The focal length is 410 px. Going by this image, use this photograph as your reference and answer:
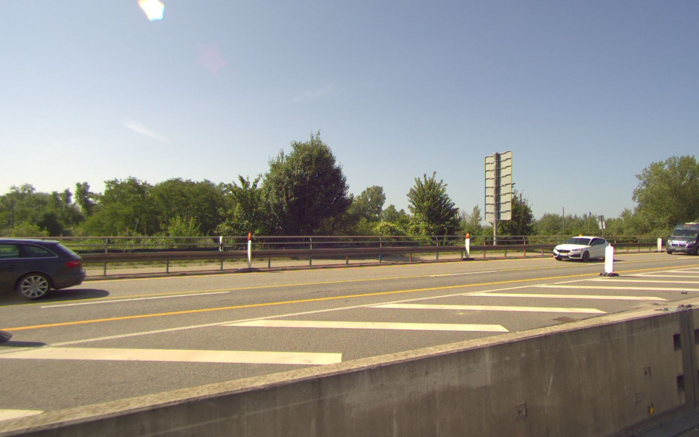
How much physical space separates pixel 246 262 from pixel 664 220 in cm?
6055

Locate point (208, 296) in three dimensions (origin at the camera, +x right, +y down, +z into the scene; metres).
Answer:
(-3.47, 1.86, 10.04)

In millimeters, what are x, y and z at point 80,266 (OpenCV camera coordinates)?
(-6794, 1173, 10283)

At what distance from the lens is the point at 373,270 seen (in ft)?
52.4

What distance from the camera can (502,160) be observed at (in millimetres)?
31803

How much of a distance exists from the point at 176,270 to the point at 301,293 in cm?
668

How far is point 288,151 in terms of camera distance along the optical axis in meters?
23.5

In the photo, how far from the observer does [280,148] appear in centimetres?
2443

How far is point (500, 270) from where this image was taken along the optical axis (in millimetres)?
16945

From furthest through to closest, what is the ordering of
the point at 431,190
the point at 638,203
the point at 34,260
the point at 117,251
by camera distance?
the point at 638,203 > the point at 431,190 > the point at 117,251 > the point at 34,260

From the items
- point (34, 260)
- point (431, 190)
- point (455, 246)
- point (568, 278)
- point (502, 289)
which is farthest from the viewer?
point (431, 190)

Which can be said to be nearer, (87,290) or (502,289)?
(87,290)

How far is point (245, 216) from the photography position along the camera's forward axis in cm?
2275

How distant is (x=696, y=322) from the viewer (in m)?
3.79

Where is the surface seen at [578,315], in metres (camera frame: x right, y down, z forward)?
(4.96, 2.02, 8.76)

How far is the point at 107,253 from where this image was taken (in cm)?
1075

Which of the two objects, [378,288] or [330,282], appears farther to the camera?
[330,282]

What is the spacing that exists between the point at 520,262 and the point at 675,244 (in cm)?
2192

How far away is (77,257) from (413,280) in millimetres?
9606

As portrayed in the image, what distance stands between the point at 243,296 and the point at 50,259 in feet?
15.5

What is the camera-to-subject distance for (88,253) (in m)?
10.5

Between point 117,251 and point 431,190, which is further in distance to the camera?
point 431,190

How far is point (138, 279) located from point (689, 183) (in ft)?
218
